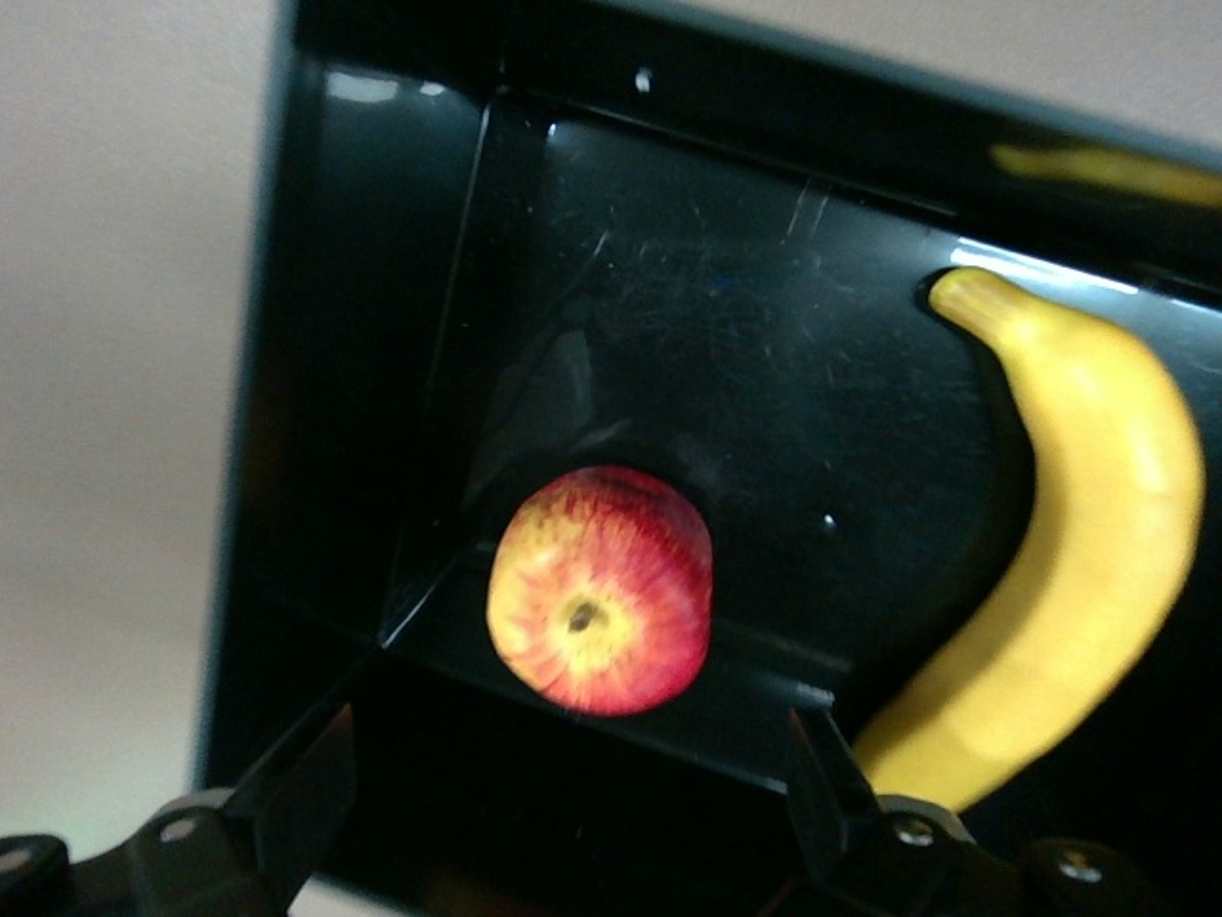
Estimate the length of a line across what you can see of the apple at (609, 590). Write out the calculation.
Physical span ~ 6.4 cm
Opposite edges: (489, 590), (713, 590)
Span in pixels = 713 - 489 = 224 px
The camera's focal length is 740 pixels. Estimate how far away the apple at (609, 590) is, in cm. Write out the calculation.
Depth = focal length * physical span / span in pixels = 740 * 6.4 / 224 = 21.1 cm
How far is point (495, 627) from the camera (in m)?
0.216
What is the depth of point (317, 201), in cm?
17.4
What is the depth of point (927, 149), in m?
0.177
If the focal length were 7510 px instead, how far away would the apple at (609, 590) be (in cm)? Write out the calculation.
Depth = focal length * physical span / span in pixels = 7510 * 6.4 / 224 = 214.6 cm
